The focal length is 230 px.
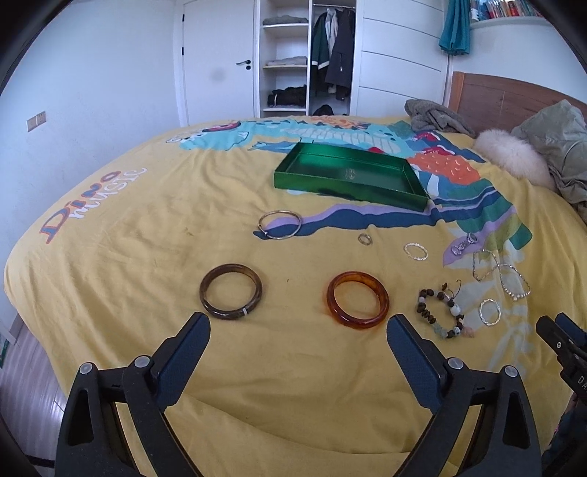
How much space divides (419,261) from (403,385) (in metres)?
0.181

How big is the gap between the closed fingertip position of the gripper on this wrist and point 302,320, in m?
0.105

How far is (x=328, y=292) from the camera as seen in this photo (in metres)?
0.249

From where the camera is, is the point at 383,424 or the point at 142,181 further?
the point at 142,181

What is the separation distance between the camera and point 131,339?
190 mm

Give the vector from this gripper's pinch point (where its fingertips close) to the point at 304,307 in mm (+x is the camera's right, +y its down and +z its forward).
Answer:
(6, 28, 109)

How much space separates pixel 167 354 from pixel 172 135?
1.215m

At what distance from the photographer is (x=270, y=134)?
738 millimetres

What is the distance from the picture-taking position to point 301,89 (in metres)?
1.467

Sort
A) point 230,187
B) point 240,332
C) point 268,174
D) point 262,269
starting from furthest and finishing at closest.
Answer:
point 268,174, point 230,187, point 262,269, point 240,332

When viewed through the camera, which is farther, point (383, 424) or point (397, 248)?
point (397, 248)

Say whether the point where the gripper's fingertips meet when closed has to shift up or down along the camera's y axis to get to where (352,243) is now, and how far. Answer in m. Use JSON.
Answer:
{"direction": "up", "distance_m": 0.044}

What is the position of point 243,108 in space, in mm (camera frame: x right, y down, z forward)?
(-566, -1463, 1955)

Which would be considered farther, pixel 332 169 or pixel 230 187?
pixel 332 169

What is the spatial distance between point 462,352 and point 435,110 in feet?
3.218

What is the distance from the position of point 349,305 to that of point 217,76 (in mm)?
2534

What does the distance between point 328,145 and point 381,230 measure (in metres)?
0.329

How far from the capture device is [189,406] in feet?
0.468

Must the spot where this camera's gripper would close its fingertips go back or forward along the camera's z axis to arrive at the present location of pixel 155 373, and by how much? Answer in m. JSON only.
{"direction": "back", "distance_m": 0.074}

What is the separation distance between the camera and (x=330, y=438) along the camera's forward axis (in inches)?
5.37

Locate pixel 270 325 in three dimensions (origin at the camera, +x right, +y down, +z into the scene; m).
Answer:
(-0.029, 0.078, 0.223)

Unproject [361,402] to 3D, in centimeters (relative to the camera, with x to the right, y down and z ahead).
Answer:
(5.7, 13.7, 16.4)

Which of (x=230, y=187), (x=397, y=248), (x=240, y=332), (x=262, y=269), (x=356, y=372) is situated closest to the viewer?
(x=356, y=372)

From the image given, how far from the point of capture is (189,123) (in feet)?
6.905

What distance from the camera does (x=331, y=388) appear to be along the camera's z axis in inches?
6.91

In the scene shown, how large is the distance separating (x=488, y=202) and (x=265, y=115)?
5.710 feet

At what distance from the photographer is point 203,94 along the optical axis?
6.074ft
